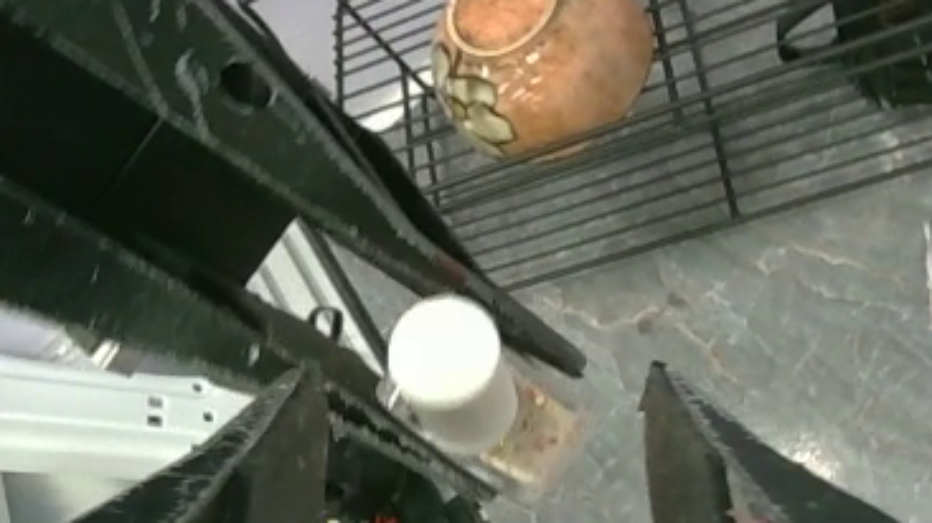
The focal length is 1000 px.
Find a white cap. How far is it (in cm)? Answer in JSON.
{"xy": [443, 338], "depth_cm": 13.8}
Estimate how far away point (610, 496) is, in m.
0.625
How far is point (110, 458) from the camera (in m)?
0.506
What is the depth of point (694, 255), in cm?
66.1
